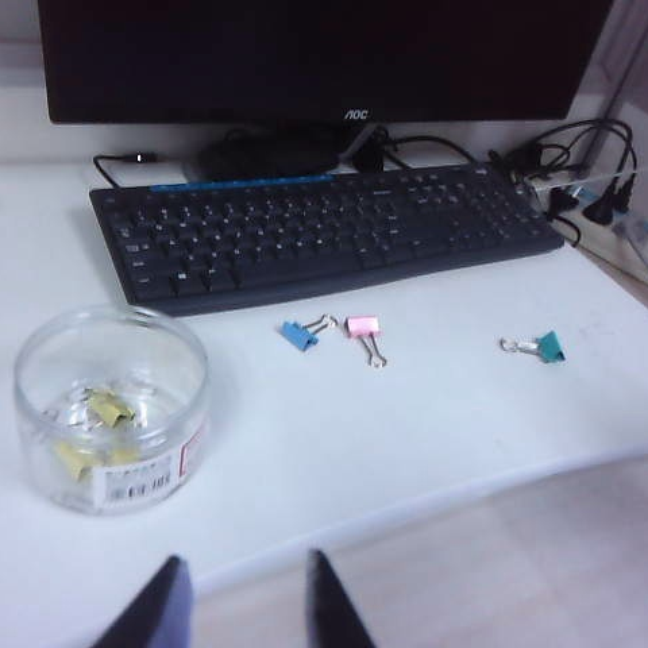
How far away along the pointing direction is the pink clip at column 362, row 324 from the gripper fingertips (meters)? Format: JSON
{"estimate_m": 0.356}

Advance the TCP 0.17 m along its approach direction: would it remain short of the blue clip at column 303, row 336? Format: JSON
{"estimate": true}

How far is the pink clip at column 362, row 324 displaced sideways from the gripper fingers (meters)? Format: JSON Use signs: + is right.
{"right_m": 0.047}

